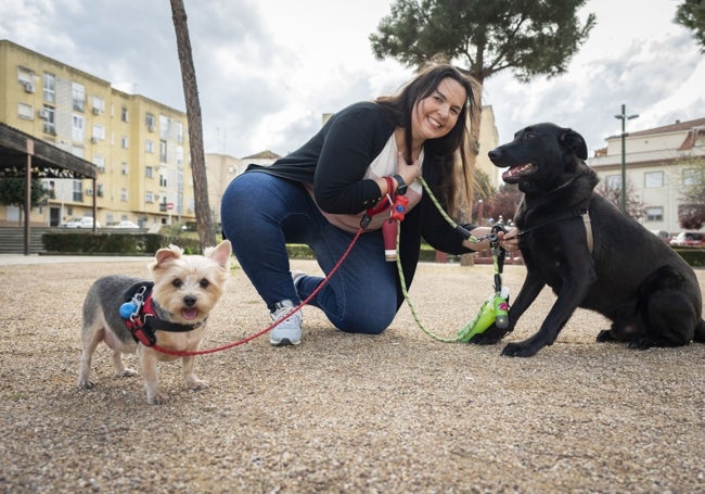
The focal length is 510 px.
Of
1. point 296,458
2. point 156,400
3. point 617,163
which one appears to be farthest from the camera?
point 617,163

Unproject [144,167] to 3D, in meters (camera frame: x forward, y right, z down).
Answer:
(45.31, -18.62, -7.10)

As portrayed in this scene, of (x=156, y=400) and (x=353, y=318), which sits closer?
(x=156, y=400)

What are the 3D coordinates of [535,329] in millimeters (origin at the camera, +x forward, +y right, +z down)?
(3980, 1440, 649)

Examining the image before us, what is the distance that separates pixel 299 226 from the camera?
11.5 feet

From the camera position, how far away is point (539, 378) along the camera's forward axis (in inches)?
94.0

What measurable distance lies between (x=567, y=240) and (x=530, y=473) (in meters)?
1.81

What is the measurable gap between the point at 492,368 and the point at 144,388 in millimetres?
1636

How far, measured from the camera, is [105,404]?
79.6 inches

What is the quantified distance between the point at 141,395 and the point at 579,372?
6.73ft

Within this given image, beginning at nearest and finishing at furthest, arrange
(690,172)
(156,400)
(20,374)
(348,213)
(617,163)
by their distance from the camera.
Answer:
(156,400), (20,374), (348,213), (690,172), (617,163)

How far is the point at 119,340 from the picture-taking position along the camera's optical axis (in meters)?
2.21

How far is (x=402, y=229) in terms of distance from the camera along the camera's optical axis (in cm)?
350

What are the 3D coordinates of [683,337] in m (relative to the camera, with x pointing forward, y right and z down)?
(3.06, 2.01, 0.55)

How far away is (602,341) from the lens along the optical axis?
3424 mm

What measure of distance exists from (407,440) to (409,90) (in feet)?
7.28

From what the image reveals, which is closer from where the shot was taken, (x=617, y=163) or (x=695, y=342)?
(x=695, y=342)

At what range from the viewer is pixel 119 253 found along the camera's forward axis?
18.4 metres

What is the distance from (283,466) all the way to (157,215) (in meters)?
50.7

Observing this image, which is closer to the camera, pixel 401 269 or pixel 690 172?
pixel 401 269

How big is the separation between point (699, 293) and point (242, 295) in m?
4.51

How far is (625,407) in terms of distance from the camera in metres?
2.01

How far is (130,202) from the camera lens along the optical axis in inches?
1756
